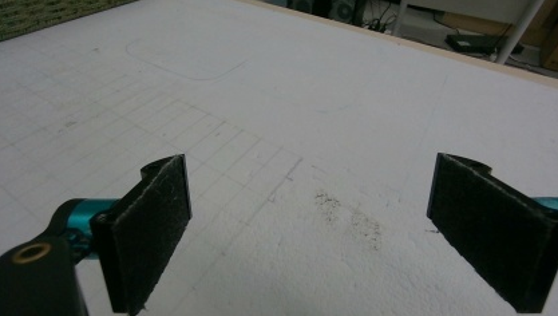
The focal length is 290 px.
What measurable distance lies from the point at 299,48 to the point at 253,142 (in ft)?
0.597

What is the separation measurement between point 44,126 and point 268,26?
297 millimetres

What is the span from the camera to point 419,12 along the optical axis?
7.869ft

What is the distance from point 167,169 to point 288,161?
145mm

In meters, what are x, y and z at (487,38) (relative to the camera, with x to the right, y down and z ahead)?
(1.398, -0.803, 1.936)

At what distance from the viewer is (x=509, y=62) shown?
180.2 centimetres

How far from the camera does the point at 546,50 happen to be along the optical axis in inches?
70.77

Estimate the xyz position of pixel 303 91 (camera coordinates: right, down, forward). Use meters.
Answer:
(0.024, -0.067, 0.296)

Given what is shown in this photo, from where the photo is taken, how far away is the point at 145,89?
289 mm

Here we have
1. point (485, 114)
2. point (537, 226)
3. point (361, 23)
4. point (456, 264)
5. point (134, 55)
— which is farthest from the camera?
point (361, 23)

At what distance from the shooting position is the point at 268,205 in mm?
196

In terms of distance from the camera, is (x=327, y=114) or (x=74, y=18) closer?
(x=327, y=114)

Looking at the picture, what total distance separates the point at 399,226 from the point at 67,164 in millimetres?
241

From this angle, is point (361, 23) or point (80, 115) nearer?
point (80, 115)

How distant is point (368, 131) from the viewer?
255 mm

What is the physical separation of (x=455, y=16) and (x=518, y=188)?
98.09 inches

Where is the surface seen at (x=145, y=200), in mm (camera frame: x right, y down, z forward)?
(-34, 11, 73)

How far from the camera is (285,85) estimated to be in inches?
11.98

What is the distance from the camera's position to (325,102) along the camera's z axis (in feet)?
0.934

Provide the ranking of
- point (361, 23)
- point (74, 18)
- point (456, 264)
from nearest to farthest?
point (456, 264) < point (74, 18) < point (361, 23)

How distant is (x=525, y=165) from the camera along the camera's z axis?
0.234m

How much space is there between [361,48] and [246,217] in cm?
28.5

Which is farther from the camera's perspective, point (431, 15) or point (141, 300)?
point (431, 15)
